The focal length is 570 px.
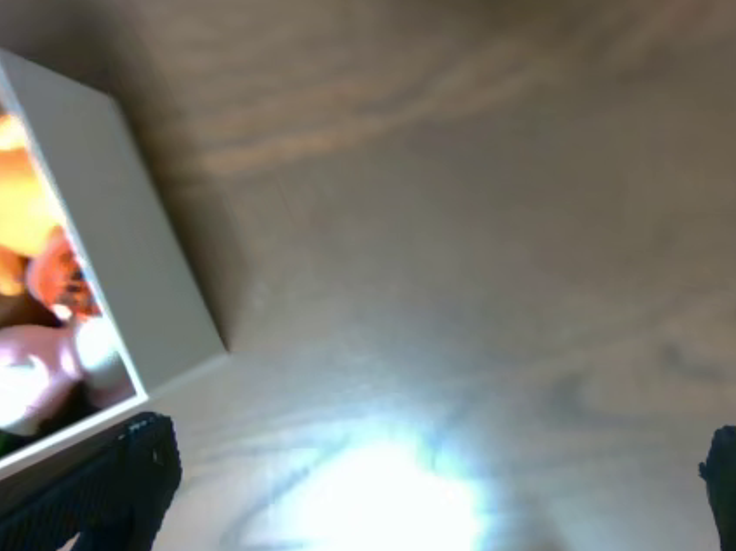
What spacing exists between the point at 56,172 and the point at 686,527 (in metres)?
0.417

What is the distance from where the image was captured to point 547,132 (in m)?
0.346

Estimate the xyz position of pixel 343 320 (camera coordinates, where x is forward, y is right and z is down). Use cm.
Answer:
(37.0, -1.4, 2.9)

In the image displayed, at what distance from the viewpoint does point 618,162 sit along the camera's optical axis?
0.340 meters

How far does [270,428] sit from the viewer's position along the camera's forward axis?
1.245ft

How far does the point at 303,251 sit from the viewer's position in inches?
14.62

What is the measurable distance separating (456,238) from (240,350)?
157 millimetres

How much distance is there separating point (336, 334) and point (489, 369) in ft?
0.331

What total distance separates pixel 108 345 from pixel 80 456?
0.270 metres

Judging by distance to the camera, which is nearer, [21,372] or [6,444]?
[21,372]

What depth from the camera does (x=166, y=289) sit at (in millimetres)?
341

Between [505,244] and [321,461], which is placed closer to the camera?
[505,244]

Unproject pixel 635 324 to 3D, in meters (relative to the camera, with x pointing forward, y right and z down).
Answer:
(0.343, 0.171, 0.031)

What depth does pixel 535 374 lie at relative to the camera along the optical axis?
0.354m

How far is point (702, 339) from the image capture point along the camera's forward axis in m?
0.337

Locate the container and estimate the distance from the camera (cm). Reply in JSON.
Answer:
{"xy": [112, 225], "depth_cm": 31.7}

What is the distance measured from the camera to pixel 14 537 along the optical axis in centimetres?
6.9

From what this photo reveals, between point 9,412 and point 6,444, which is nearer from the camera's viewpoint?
point 9,412
